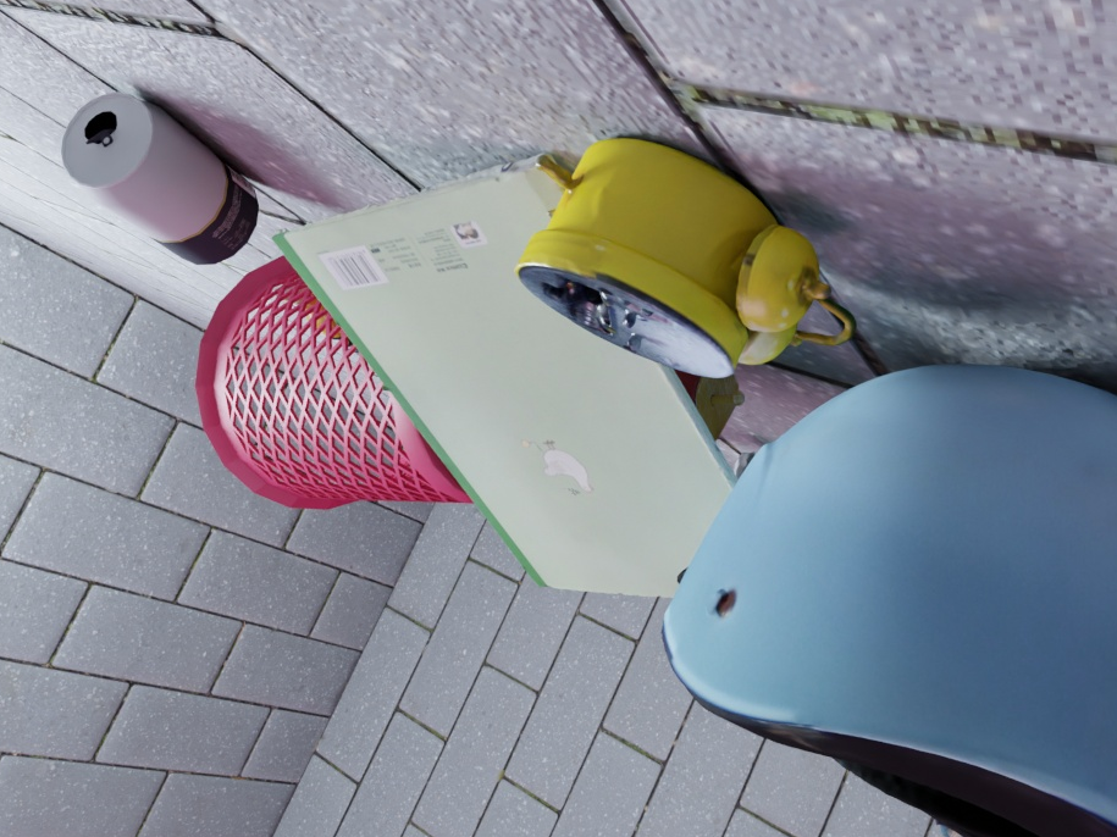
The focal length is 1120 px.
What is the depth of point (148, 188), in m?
0.628
